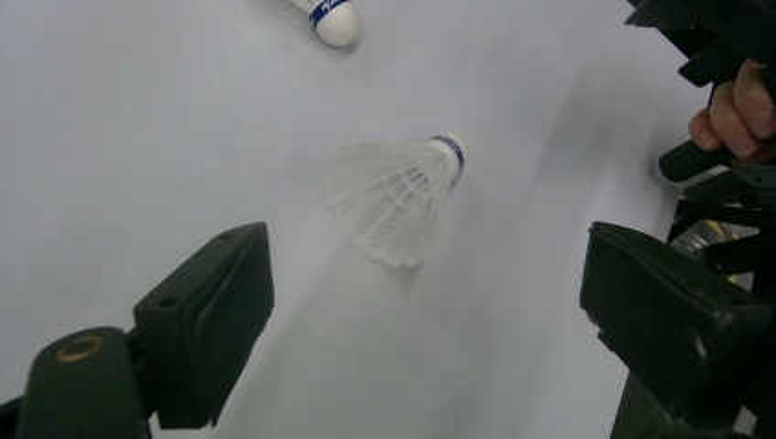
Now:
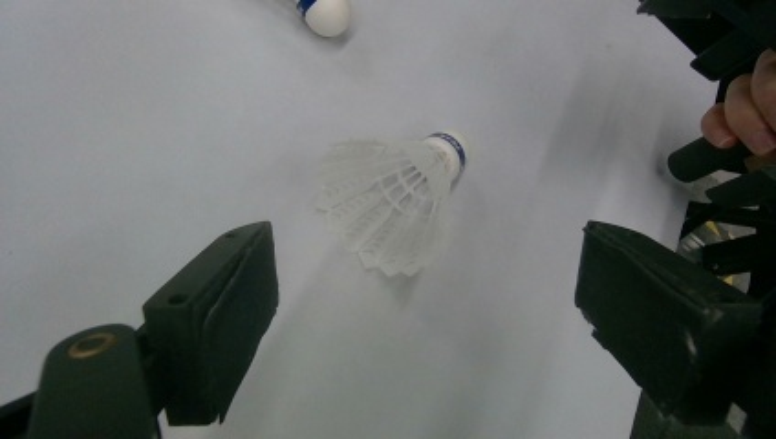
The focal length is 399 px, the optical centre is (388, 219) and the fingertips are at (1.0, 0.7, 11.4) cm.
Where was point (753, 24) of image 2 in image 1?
[733, 35]
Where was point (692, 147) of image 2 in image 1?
[682, 148]
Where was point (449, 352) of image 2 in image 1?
[448, 339]
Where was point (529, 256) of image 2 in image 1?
[526, 252]
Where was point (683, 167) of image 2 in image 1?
[674, 168]
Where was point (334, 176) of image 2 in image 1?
[342, 175]
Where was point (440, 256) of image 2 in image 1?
[439, 249]
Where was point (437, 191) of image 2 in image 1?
[437, 190]
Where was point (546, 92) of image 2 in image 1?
[542, 96]
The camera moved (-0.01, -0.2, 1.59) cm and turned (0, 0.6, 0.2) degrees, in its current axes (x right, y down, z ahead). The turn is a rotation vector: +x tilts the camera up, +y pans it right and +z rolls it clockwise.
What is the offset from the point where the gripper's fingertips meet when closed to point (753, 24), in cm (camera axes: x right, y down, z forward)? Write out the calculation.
Match in image 1: (733, 35)
Lens distortion: small
Corrected for the turn = (733, 35) rotated by (0, -0.6, -0.2) degrees = (725, 35)
Shift in x = 725 - 753 = -28 px
Pixels from centre = 725 - 388 = 337 px
Depth = (focal length * move right - pixels from centre * move ahead) / shift = (399 * (-0.01) - 337 * 1.59) / (-28) = (-3.99 - 535.83) / (-28) = -539.82 / (-28) = 19.3 cm
Right of the camera: about 17.8 cm
Down from the camera: about -9.5 cm
From the fingertips = (right, down, depth) - fingertips = (17.8, -9.5, 19.3) - (1.0, 0.7, 11.4) = (16.8, -10.2, 7.9) cm
If I closed now, would that point be between the fingertips? no
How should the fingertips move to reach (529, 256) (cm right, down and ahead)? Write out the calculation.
Match in image 1: (526, 252)
Lens distortion: small
Corrected for the turn = (526, 252) rotated by (0, -0.6, -0.2) degrees = (521, 251)
Shift in x = 521 - 529 = -8 px, too small to triangulate
Depth: about 22.1 cm
Right of the camera = (x - centre x) * depth / focal length = (529 - 388) * 22.1 / 399 = 7.8 cm
Down from the camera = (y - centre y) * depth / focal length = (256 - 219) * 22.1 / 399 = 2.0 cm
From the fingertips = (right, down, depth) - fingertips = (7.8, 2.0, 22.1) - (1.0, 0.7, 11.4) = (6.8, 1.3, 10.7) cm
If I closed now, would that point be between the fingertips? no
